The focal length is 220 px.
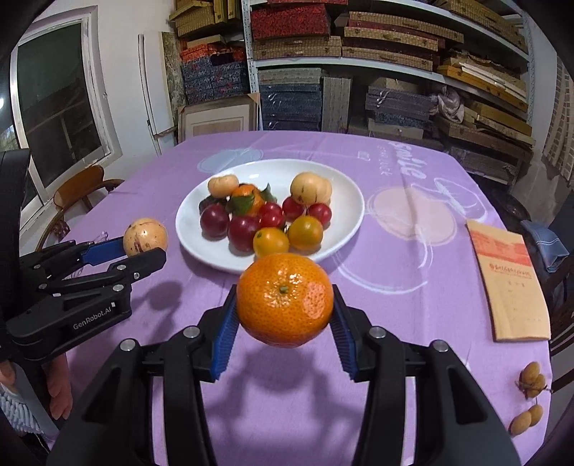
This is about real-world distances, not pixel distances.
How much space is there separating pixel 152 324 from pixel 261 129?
1.418 m

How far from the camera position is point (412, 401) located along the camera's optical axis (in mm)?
124

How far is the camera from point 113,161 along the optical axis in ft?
3.376

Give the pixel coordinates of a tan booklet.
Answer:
(509,282)

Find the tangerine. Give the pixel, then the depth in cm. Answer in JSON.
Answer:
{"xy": [285, 300], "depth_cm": 8.9}

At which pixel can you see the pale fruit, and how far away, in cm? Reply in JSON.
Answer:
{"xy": [145, 237], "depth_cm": 15.6}

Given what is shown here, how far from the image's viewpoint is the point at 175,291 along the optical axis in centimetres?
22.9

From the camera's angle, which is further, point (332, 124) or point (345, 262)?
point (332, 124)

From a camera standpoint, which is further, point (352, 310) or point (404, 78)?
point (404, 78)

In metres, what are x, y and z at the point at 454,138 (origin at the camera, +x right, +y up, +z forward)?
(1.005, 0.577, 0.907)

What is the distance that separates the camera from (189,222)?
29.0 centimetres

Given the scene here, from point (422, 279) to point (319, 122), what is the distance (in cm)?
128.6

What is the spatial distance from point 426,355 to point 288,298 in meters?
0.062

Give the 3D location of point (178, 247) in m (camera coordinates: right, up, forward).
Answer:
(-0.149, -0.016, 0.284)

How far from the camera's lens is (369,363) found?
0.208ft

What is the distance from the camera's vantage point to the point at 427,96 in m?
0.916

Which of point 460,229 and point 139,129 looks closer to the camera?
point 460,229

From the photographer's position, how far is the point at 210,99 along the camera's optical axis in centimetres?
133.9

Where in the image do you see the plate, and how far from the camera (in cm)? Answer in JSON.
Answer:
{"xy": [344, 201], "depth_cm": 30.3}

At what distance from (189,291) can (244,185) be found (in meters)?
0.156

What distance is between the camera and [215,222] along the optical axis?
0.262 meters
